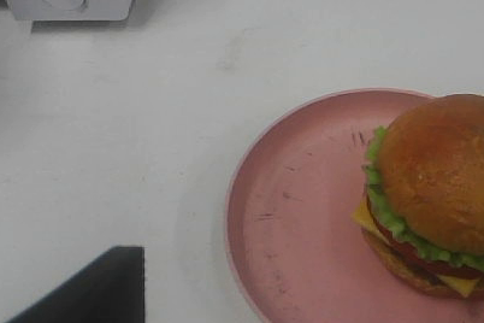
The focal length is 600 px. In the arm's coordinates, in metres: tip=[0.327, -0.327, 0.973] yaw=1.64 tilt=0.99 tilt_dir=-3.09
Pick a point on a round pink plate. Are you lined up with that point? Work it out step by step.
Round pink plate: at (297, 251)
Spot straight below the gripper: below the picture
Error right in the picture: about -0.002 m
Error up in the picture: about 0.113 m
Picture right, in the arm's axes = (cos(yaw), sin(yaw)) = (cos(1.64), sin(1.64)) = (-0.069, 0.998)
Picture up, in the arm's axes = (-sin(yaw), cos(yaw)) = (-0.998, -0.069)
Move = error right * picture right + error up * picture up = -0.002 * (-0.069, 0.998) + 0.113 * (-0.998, -0.069) = (-0.113, -0.010) m
New position = tip + move = (0.327, -0.327) + (-0.113, -0.010) = (0.214, -0.337) m
Distance to move = sqrt((-0.113)^2 + (-0.010)^2) = 0.113 m
Lined up (within 0.02 m)? 0.113 >= 0.02, so no
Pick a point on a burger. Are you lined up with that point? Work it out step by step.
Burger: at (466, 191)
Spot straight below the gripper: below the picture
Error right in the picture: about 0.079 m
Error up in the picture: about 0.105 m
Picture right, in the arm's axes = (cos(yaw), sin(yaw)) = (cos(1.64), sin(1.64)) = (-0.069, 0.998)
Picture up, in the arm's axes = (-sin(yaw), cos(yaw)) = (-0.998, -0.069)
Move = error right * picture right + error up * picture up = 0.079 * (-0.069, 0.998) + 0.105 * (-0.998, -0.069) = (-0.110, 0.072) m
New position = tip + move = (0.327, -0.327) + (-0.110, 0.072) = (0.217, -0.255) m
Distance to move = sqrt((-0.110)^2 + 0.072^2) = 0.131 m
Lined up (within 0.02 m)? 0.131 >= 0.02, so no
